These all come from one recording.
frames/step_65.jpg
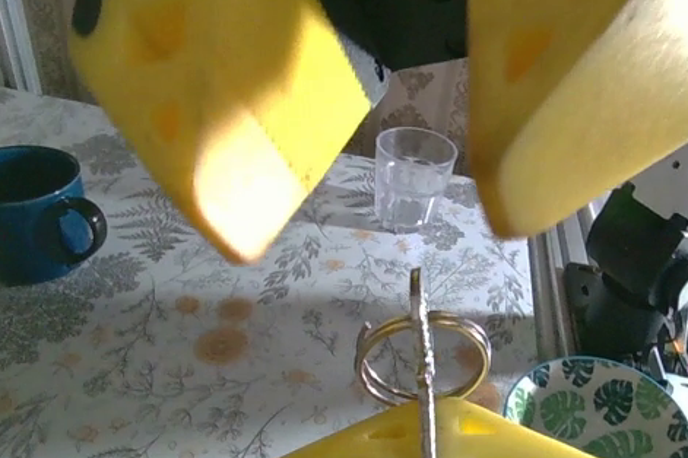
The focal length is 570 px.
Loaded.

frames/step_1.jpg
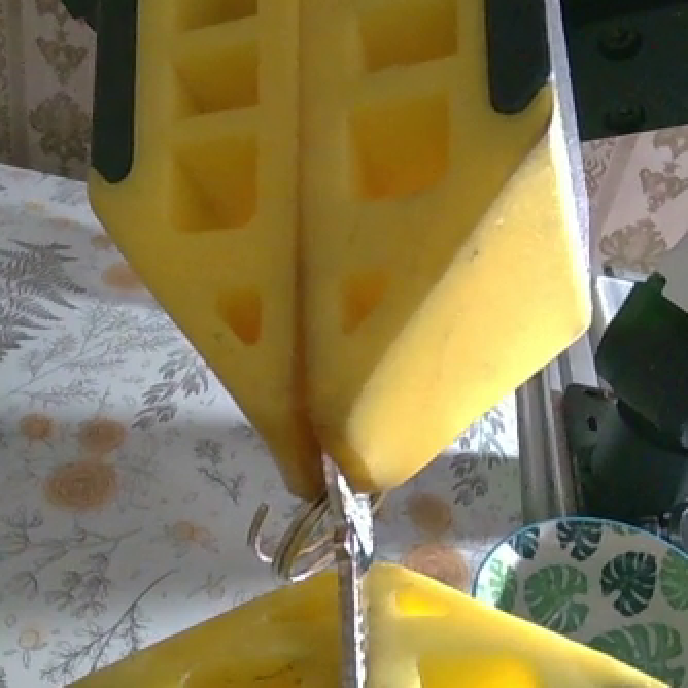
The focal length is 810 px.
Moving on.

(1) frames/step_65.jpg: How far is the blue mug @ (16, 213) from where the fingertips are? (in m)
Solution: I'd put it at 0.443 m.
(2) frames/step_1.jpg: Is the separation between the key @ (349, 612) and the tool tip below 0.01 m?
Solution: No
